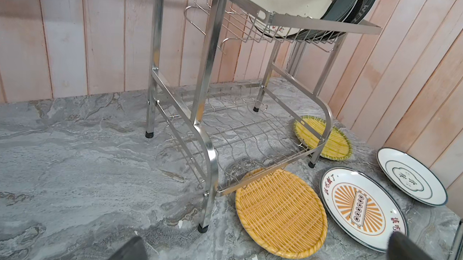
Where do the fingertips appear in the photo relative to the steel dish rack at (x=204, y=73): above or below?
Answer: below
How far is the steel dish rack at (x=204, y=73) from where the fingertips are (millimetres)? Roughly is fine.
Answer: 249
